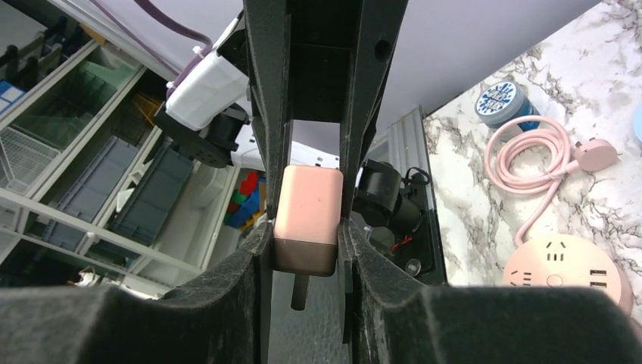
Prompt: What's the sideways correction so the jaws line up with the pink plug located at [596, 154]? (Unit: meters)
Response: Just about 0.324 m right.

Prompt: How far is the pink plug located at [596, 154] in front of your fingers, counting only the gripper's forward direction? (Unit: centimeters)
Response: 17.9 cm ahead.

